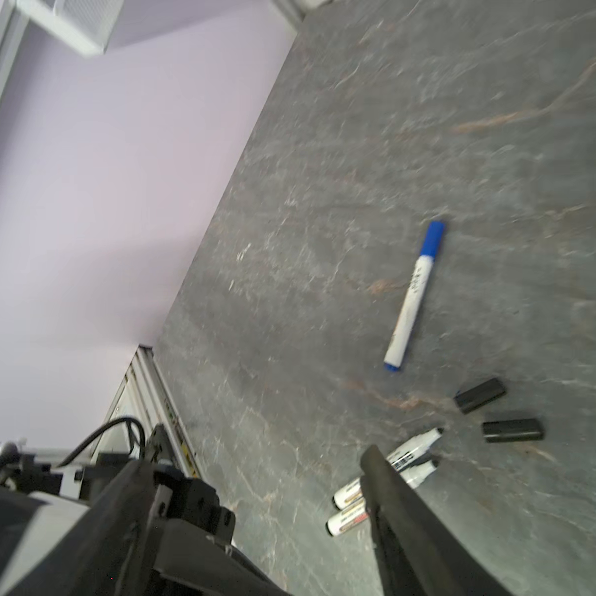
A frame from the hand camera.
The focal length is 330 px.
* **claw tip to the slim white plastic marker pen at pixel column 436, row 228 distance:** 299 mm.
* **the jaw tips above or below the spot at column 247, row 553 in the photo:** Above.
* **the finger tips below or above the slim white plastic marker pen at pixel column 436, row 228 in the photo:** Below.
